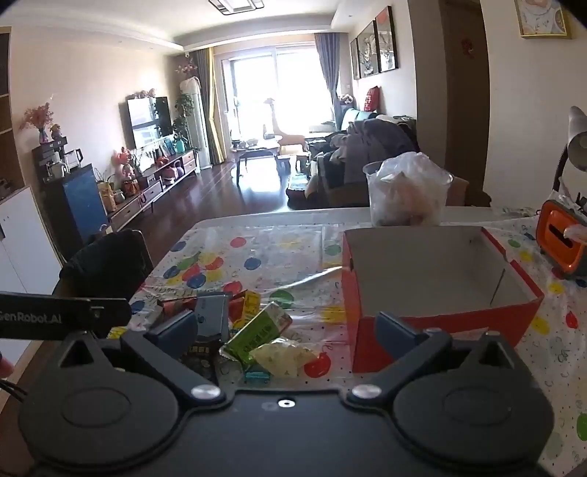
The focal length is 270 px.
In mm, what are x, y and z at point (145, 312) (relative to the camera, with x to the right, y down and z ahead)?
(-278, 120, 474)

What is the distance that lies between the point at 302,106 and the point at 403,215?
4.43 meters

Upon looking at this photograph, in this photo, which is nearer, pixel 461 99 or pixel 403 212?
pixel 403 212

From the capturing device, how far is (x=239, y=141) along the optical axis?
3.67 m

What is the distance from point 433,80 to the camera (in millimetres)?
1671

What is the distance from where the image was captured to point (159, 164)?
3403 millimetres

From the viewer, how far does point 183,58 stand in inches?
146.42

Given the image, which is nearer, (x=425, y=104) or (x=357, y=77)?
(x=425, y=104)

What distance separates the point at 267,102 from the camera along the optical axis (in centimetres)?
427.0

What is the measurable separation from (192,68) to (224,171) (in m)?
2.04

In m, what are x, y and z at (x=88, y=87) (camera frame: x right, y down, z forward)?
(-2.189, -1.786, 1.980)

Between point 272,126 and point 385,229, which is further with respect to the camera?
point 272,126

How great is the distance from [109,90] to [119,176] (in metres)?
1.12

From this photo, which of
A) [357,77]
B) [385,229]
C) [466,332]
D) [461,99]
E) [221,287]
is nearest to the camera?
[466,332]

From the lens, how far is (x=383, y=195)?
61.4cm

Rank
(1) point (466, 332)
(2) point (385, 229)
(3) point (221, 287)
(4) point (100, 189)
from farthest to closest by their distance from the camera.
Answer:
(4) point (100, 189) → (3) point (221, 287) → (2) point (385, 229) → (1) point (466, 332)

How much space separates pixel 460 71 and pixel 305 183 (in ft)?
6.63

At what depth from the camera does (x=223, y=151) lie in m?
4.84

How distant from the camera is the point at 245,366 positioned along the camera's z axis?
33.6 cm

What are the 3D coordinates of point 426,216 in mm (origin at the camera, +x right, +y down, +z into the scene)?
(322, -80, 578)

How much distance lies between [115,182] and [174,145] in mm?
1670

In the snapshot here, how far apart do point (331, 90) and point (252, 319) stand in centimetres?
470.9

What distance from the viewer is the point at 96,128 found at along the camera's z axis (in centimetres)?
225.4
